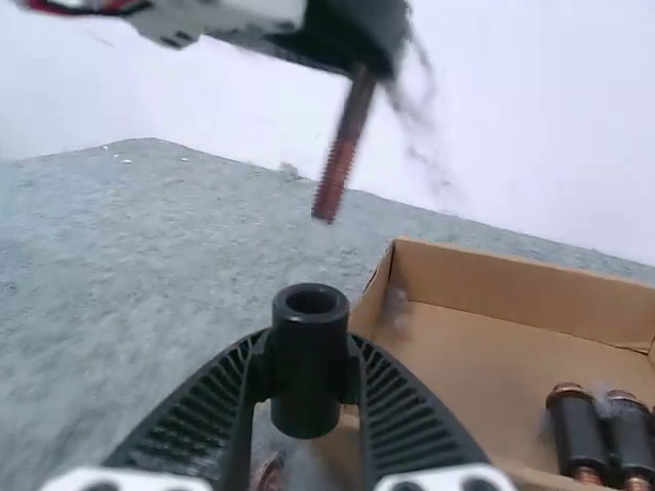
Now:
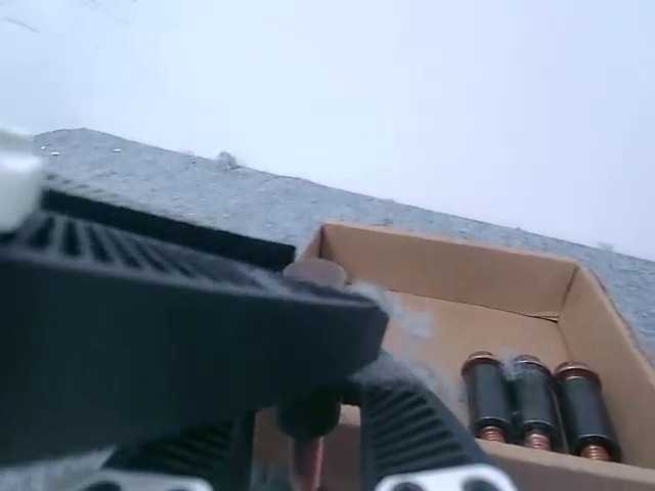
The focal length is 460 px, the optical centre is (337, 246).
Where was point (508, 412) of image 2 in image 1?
[604, 453]
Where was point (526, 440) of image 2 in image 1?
[625, 484]
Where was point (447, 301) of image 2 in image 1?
[524, 325]
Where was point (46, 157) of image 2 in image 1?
[120, 164]
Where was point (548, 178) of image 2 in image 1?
[630, 197]
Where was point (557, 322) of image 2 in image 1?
[648, 355]
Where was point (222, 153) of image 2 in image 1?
[284, 164]
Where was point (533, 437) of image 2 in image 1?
[633, 481]
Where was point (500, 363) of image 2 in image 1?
[593, 398]
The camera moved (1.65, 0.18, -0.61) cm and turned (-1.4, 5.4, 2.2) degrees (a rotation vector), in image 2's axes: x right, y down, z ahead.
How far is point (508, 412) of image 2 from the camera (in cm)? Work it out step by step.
In image 1: (604, 453)
Lens distortion: small
With the camera's turn undone = (604, 453) rotated by (1.4, -5.4, -2.2) degrees = (554, 421)
Parallax in x = 554 - 508 = 46 px
Pixels from centre = 554 - 337 = 217 px
Depth = (focal length * move right - pixels from centre * move ahead) / parallax = (460 * 1.65 - 217 * (-0.61)) / 46 = (759 - (-132.37)) / 46 = 891.37 / 46 = 19.4 cm
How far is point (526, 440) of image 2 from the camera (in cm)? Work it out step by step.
In image 1: (625, 484)
Lens distortion: small
With the camera's turn undone = (625, 484) rotated by (1.4, -5.4, -2.2) degrees = (573, 448)
Parallax in x = 573 - 526 = 47 px
Pixels from centre = 573 - 337 = 236 px
Depth = (focal length * move right - pixels from centre * move ahead) / parallax = (460 * 1.65 - 236 * (-0.61)) / 47 = (759 - (-143.96)) / 47 = 902.96 / 47 = 19.2 cm
